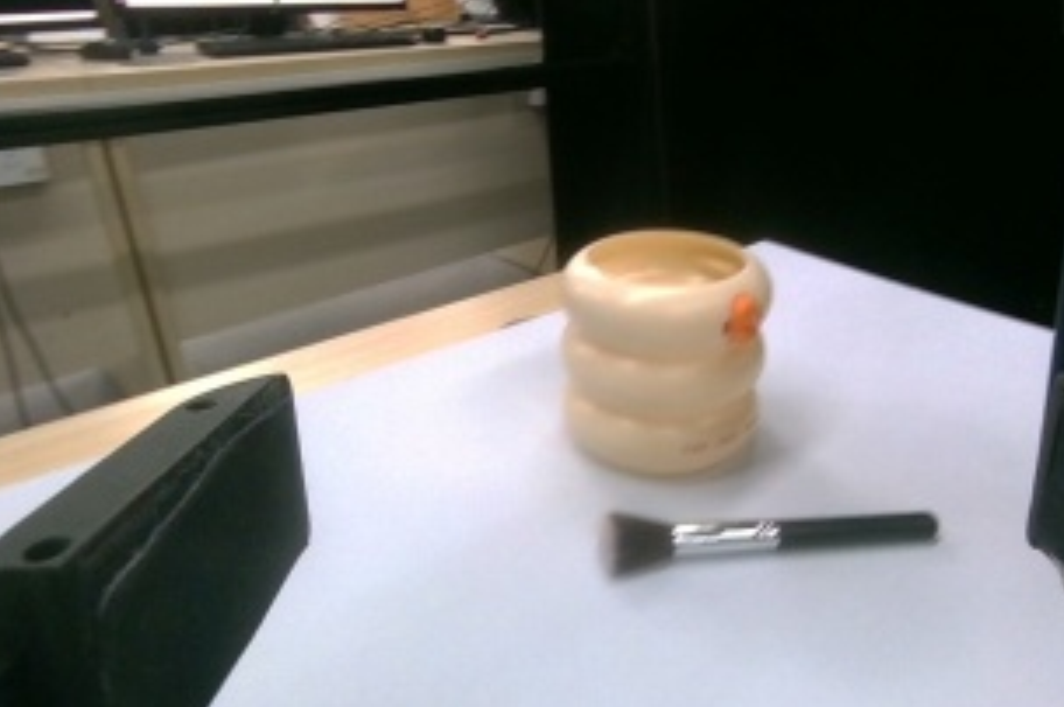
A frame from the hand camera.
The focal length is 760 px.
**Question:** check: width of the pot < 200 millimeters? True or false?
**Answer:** true

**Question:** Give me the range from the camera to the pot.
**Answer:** 337 millimeters

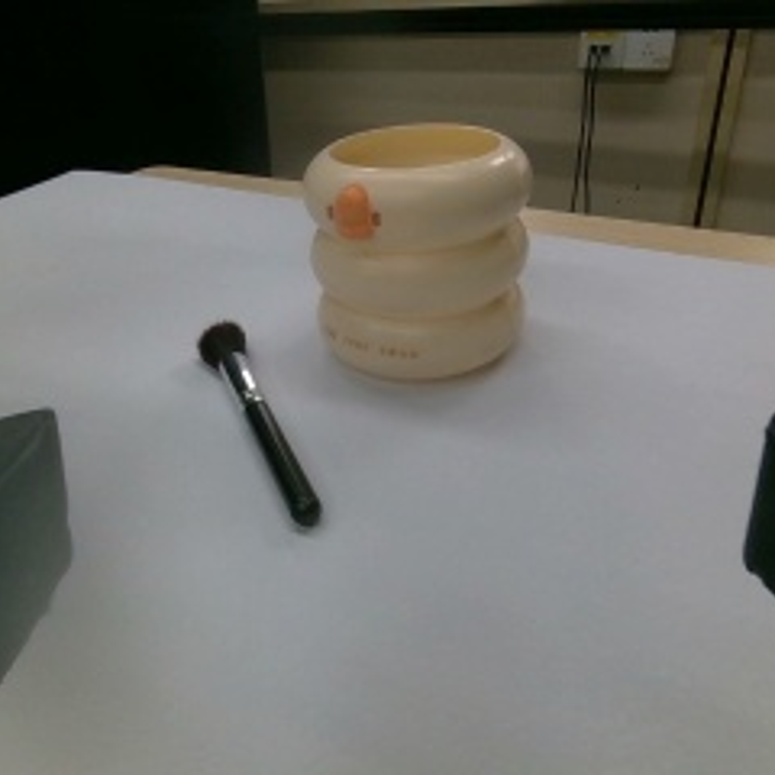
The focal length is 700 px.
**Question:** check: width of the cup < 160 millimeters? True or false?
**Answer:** true

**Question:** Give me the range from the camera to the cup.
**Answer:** 290 millimeters

